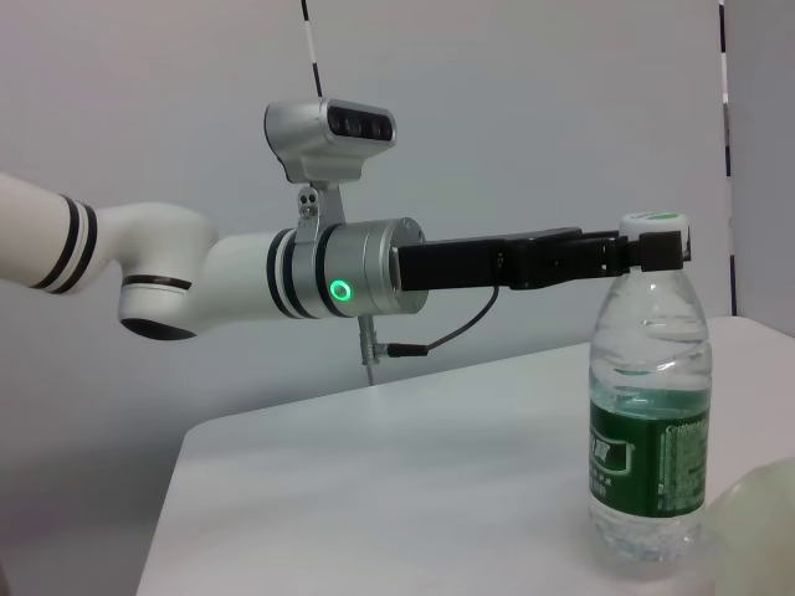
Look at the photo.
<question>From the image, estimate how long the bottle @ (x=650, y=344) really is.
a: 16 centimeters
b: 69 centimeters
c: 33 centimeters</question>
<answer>a</answer>
